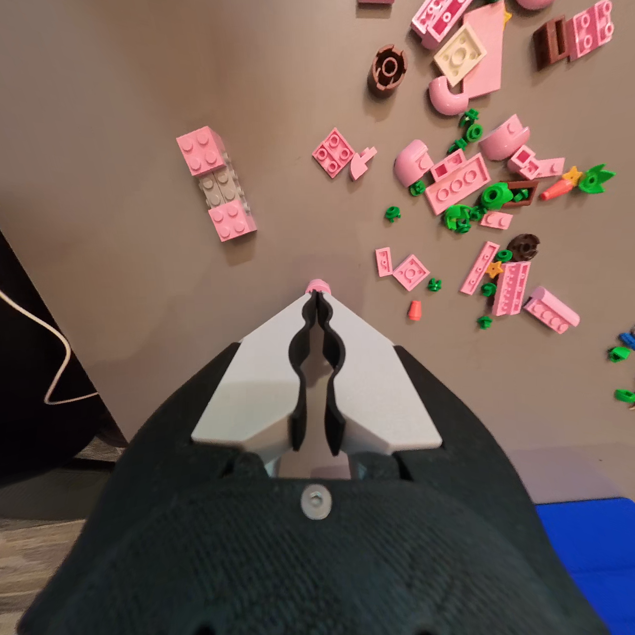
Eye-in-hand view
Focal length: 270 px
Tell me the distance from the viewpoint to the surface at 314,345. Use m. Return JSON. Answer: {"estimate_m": 0.182}
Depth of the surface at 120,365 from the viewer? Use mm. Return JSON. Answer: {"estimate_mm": 186}
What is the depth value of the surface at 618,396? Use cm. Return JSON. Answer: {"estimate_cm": 19.6}
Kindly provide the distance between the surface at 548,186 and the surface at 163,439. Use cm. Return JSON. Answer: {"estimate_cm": 21.2}
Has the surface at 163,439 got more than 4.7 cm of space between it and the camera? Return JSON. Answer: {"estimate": true}
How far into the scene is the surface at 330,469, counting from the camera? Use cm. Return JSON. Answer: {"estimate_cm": 22.3}
